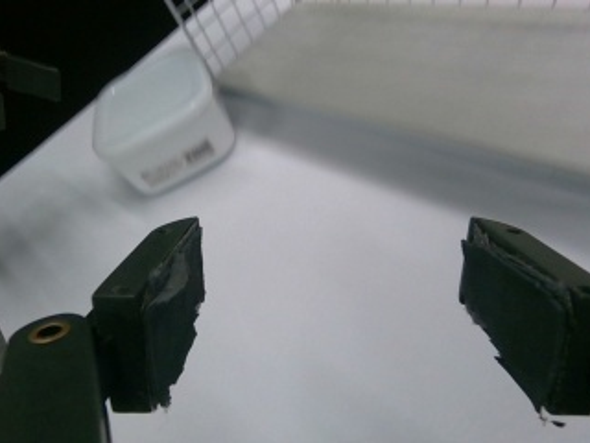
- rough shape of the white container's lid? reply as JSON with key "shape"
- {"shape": "rounded square"}
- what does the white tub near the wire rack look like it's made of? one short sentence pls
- It looks like it's made of plastic.
- What is the distance between the point at (502, 229) and the point at (212, 39), measured point to point, in cm? Answer in JSON.
- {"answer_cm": 51.4}
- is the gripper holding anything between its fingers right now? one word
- No
- What's the front-to-back distance from the point at (240, 311) to the spot at (161, 130), relative to the camera, in cm? Answer in JSON.
- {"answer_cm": 5.4}
- Tell me if the point at (502, 229) is beyond 6.8 cm from the camera. Answer in JSON.
- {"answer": true}
